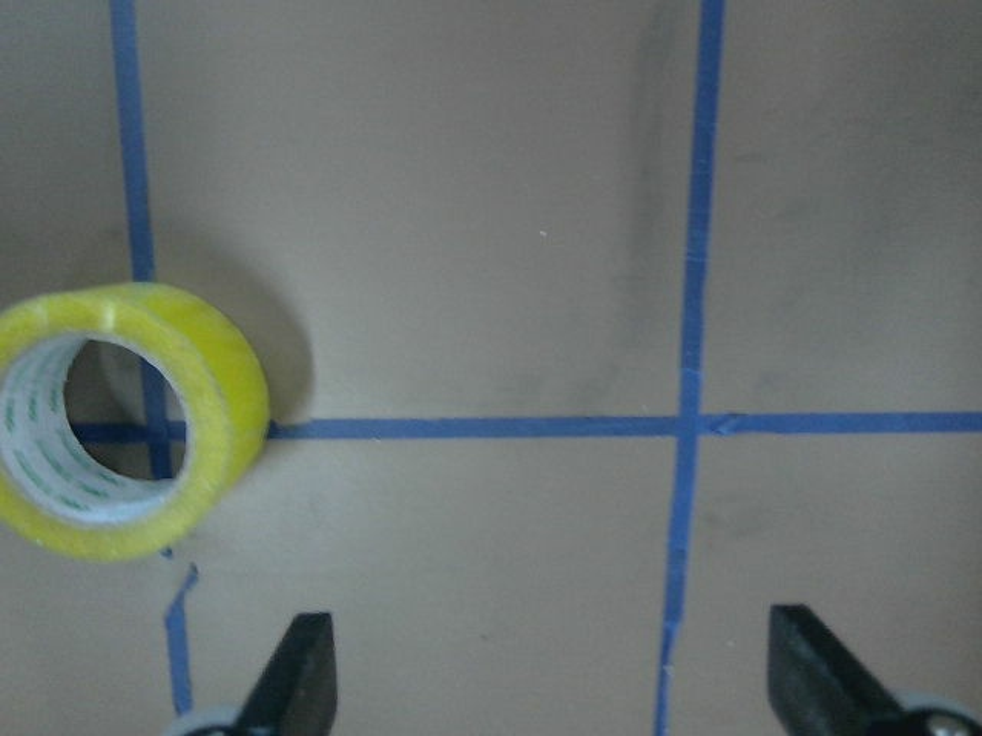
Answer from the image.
Prompt: Question for the scene: gripper goes 30 centimeters ahead in its facing direction — is the tape at pixel <89, 512> still beyond it? Reply YES or NO.
Response: NO

Prompt: With respect to the gripper, is the tape at pixel <89, 512> located on the left or on the right?
Response: left

